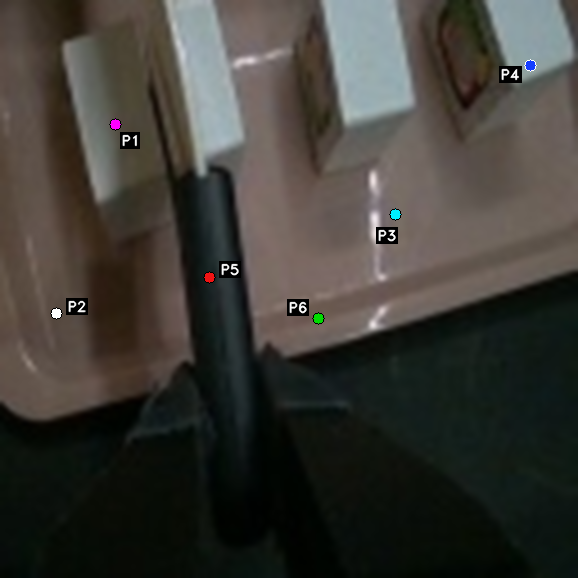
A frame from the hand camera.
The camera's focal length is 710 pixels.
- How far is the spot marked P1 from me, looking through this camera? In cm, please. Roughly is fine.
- 20 centimetres
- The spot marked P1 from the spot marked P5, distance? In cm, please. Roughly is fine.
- 9 centimetres
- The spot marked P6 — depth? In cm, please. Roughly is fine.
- 23 centimetres
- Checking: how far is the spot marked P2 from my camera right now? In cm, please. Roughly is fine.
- 22 centimetres
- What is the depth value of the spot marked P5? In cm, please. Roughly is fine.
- 12 centimetres
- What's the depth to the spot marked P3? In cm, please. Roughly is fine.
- 24 centimetres
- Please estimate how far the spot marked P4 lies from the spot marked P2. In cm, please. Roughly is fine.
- 15 centimetres
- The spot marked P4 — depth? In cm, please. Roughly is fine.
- 22 centimetres
